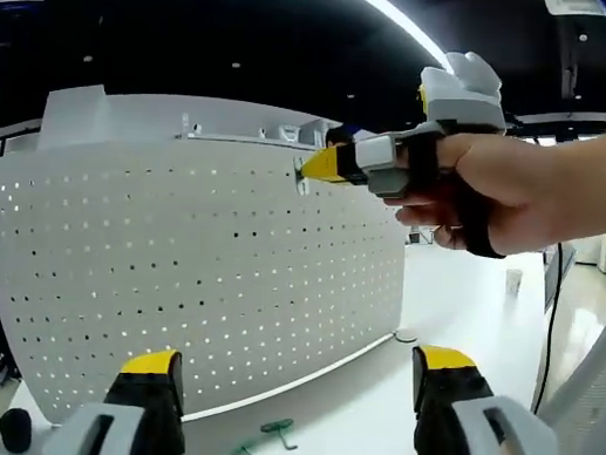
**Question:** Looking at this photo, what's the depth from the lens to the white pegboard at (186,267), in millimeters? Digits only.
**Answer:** 259

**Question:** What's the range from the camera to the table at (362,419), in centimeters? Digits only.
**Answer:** 26.0

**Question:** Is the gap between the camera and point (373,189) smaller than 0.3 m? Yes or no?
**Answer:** Yes.

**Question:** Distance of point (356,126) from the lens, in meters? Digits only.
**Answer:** 3.809

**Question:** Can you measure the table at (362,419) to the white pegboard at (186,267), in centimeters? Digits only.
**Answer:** 30.7

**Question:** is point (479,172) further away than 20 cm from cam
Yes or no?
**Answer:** No.

